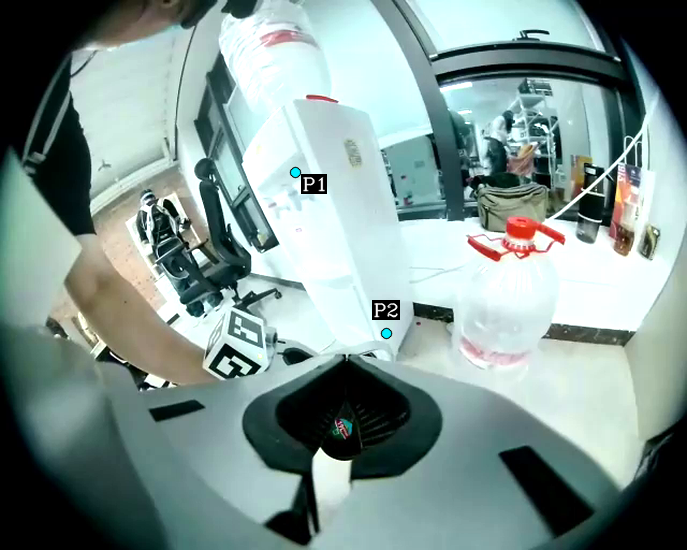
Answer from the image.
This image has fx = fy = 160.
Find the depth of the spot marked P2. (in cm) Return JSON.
{"answer_cm": 53.8}
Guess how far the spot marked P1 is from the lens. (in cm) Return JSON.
{"answer_cm": 31.4}
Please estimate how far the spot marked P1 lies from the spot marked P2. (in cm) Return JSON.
{"answer_cm": 54.7}
